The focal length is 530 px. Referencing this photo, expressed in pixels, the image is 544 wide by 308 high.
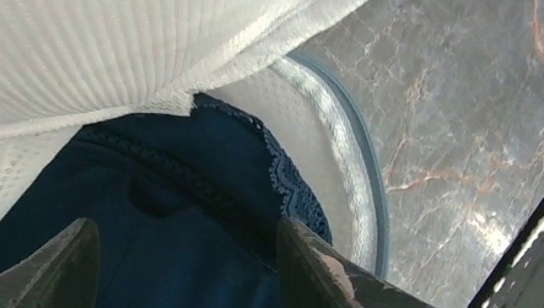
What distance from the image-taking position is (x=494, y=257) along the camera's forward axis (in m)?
0.36

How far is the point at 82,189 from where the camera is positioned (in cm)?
20.3

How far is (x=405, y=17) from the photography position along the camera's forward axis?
1.118ft

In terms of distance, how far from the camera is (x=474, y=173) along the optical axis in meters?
0.36

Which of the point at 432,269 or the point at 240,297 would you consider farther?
the point at 432,269

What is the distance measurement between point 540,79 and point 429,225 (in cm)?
13.3

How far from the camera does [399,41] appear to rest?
33.8cm

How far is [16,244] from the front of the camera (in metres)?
0.19

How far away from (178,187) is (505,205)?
247 millimetres

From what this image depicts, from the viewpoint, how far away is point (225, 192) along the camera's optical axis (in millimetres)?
204

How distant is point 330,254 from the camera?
116 millimetres

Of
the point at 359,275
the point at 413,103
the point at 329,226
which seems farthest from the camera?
the point at 413,103

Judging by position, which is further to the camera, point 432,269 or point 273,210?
point 432,269

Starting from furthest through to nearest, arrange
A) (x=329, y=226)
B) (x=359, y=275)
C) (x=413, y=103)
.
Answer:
(x=413, y=103) → (x=329, y=226) → (x=359, y=275)

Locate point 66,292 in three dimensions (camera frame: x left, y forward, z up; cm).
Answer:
(4.2, 10.4, -2.9)

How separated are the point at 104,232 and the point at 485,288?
0.859 feet

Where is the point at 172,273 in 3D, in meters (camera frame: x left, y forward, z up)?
(0.038, 0.198, -0.045)

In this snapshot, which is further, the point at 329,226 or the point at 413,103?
the point at 413,103

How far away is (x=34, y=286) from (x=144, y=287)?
10.9 centimetres

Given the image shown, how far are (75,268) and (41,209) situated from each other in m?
0.10

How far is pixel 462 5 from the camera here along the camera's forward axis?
14.17 inches

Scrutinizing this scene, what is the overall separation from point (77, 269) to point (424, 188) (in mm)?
264

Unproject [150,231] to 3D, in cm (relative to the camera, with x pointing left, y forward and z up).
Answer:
(4.8, 20.2, -3.0)
